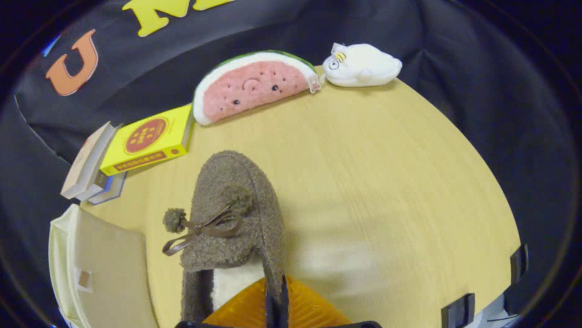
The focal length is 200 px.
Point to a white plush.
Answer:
(363, 64)

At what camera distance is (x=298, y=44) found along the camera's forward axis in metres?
0.595

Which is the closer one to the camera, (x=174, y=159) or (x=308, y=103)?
(x=174, y=159)

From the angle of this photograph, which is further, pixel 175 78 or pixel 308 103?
pixel 175 78

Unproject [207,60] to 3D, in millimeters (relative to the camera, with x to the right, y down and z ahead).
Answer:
(-281, -429, 555)

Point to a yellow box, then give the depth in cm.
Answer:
(150, 139), 38.4 cm

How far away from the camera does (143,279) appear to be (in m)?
0.204

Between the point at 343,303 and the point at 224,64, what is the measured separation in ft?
1.737

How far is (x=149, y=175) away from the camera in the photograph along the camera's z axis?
0.372m

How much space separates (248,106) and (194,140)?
152mm

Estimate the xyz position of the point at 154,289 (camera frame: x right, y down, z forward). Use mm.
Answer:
(-229, 228, 201)

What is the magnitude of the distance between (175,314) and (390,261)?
330 mm

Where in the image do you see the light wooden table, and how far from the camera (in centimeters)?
[389, 187], 27.0 centimeters

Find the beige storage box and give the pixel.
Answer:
[109, 273]

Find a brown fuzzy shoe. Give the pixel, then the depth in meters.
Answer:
[236,212], 0.136 meters

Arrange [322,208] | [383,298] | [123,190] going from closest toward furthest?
[383,298] < [322,208] < [123,190]

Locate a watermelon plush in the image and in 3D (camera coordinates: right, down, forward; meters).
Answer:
(254, 85), at (-0.076, -0.195, 0.391)

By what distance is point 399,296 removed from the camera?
16.0 centimetres

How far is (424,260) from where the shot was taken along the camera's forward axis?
18.6 centimetres

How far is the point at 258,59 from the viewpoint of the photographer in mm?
370

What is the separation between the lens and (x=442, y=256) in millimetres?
184

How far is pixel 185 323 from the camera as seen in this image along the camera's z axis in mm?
50

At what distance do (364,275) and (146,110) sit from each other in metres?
0.892
